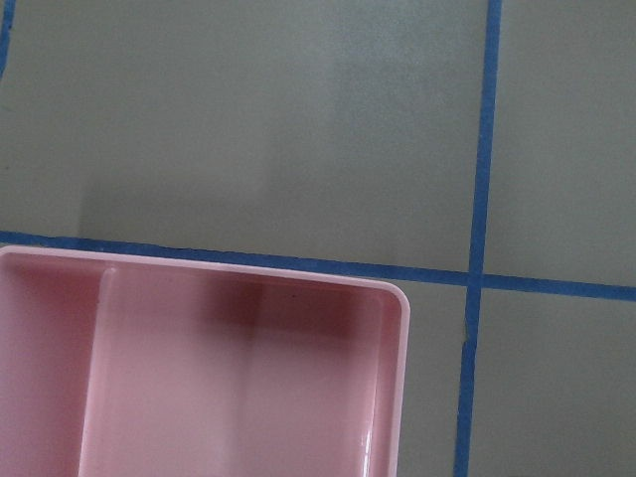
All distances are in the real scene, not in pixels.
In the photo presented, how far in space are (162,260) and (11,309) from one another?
0.11 meters

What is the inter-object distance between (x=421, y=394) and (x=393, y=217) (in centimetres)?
13.3

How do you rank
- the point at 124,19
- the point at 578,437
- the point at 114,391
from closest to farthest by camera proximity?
the point at 578,437
the point at 114,391
the point at 124,19

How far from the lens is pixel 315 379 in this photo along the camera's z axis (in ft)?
1.12

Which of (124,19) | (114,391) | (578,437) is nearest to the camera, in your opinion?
(578,437)

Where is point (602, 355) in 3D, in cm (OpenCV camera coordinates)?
(20.3, 8.5, 32.8)

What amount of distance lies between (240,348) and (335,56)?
0.785 feet

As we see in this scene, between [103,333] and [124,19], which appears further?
[124,19]

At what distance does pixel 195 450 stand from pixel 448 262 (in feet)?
0.78

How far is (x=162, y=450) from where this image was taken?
349 mm

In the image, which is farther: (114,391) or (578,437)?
(114,391)

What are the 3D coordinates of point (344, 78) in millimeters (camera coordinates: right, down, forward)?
(20, -125, 361)

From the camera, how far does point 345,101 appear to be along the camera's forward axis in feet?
1.18

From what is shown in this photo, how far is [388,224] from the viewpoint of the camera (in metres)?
0.35

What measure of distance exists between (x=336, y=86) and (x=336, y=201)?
0.09 meters

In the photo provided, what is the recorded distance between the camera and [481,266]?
0.34 m

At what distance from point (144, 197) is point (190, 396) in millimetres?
160

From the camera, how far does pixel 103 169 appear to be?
376mm

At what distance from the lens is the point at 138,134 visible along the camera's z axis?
0.38 m

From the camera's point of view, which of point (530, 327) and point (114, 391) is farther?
point (114, 391)

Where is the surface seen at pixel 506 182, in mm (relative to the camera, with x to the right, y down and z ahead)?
(140, -41, 343)

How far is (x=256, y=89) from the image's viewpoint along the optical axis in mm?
368

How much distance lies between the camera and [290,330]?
0.35 m
